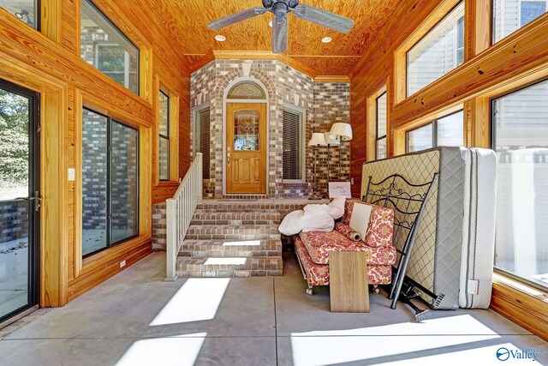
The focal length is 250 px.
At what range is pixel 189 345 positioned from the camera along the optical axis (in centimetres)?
182

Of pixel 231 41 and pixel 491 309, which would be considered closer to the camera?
pixel 491 309

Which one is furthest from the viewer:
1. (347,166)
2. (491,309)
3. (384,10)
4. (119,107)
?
(347,166)

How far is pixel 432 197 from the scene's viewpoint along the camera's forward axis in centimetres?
236

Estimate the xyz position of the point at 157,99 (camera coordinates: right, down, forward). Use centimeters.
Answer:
(-198, -142, 431)

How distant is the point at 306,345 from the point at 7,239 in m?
2.55

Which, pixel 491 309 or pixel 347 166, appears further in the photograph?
pixel 347 166

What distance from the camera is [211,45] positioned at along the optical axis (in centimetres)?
512

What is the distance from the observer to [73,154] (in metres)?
2.55

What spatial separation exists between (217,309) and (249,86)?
4.79 m

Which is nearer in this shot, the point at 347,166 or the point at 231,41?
the point at 231,41

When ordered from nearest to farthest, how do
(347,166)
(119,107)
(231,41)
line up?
(119,107) < (231,41) < (347,166)

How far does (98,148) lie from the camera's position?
3131 millimetres

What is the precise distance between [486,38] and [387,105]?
1.95 m

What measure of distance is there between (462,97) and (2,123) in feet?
14.0

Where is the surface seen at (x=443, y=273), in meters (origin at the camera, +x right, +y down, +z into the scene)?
(1.53, 0.82, 2.29)

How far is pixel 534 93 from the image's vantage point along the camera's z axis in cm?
213

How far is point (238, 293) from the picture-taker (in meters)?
2.66

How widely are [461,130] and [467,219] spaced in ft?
3.86

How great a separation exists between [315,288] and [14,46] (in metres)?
3.39

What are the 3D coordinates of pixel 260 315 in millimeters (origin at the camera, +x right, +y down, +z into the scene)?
(-117, 1162, 2227)

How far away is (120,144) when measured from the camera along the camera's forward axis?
354 centimetres

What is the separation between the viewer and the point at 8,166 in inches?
83.0
